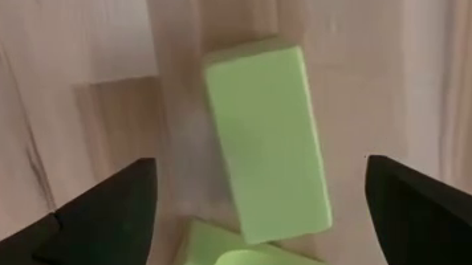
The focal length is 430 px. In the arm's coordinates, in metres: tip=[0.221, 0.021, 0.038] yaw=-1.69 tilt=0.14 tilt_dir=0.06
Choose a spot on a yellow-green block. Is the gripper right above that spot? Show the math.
Yellow-green block: at (257, 84)
Going straight down, the gripper lands at: (261, 140)
Error right in the image ~ -0.001 m
Error up in the image ~ 0.018 m
Image right, in the arm's axes = (cos(yaw), sin(yaw)) = (cos(-1.69), sin(-1.69)) = (-0.119, -0.993)
Image up, in the arm's axes = (-sin(yaw), cos(yaw)) = (0.993, -0.119)
Move = error right * image right + error up * image up = -0.001 * (-0.119, -0.993) + 0.018 * (0.993, -0.119) = (0.018, -0.001) m
Target = tip + move = (0.221, 0.021) + (0.018, -0.001) = (0.239, 0.020) m
Length of the move = sqrt(0.018**2 + (-0.001)**2) = 0.018 m
Lined up (within 0.02 m)? 0.018 < 0.02, so yes
